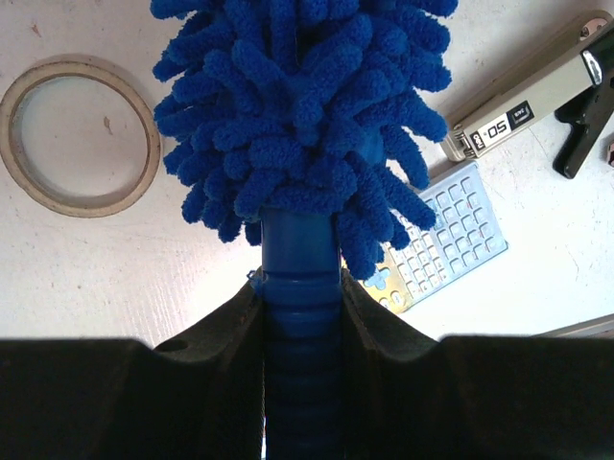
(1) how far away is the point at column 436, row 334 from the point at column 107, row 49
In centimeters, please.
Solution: 31.4
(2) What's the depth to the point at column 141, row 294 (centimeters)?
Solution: 26.4
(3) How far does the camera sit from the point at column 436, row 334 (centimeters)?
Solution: 31.2
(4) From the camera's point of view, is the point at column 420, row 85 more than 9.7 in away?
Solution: No.
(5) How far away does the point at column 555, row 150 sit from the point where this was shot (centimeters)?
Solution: 29.5
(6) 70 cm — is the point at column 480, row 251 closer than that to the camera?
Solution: Yes.
